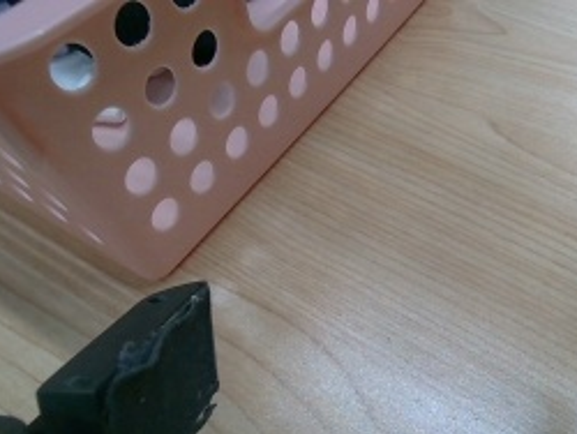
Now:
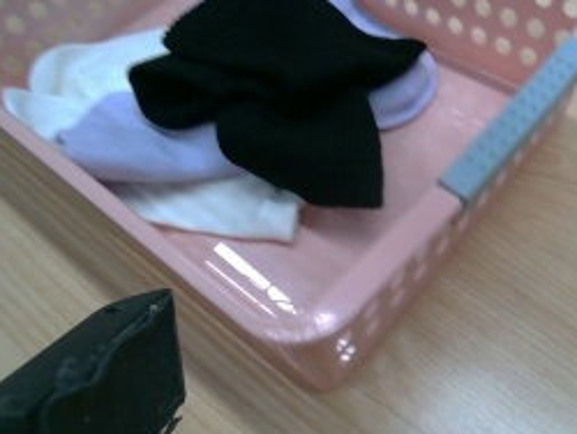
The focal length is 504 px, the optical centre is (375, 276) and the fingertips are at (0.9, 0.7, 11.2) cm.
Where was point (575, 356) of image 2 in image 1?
[482, 206]
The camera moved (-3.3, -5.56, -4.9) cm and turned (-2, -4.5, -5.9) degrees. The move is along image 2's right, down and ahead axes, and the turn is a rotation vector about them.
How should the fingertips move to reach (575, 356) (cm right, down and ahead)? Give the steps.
Match in image 1: (482, 206)
Lens distortion: small
Corrected for the turn = (482, 206) rotated by (2, 4.5, 5.9) degrees = (533, 200)
Parallax in y = 200 - 356 = -156 px
Pixels from centre = 200 - 276 = -76 px
Depth = (focal length * move down - pixels from centre * move ahead) / parallax = (504 * (-5.56) - (-76) * (-4.9)) / (-156) = (-2802.24 - 372.4) / (-156) = -3174.64 / (-156) = 20.4 cm
Right of the camera = (x - centre x) * depth / focal length = (575 - 375) * 20.4 / 504 = 8.1 cm
Down from the camera = (y - centre y) * depth / focal length = (356 - 276) * 20.4 / 504 = 3.2 cm
From the fingertips = (right, down, depth) - fingertips = (8.1, 3.2, 20.4) - (0.9, 0.7, 11.2) = (7.2, 2.5, 9.2) cm
Is that point where the fingertips would close? no
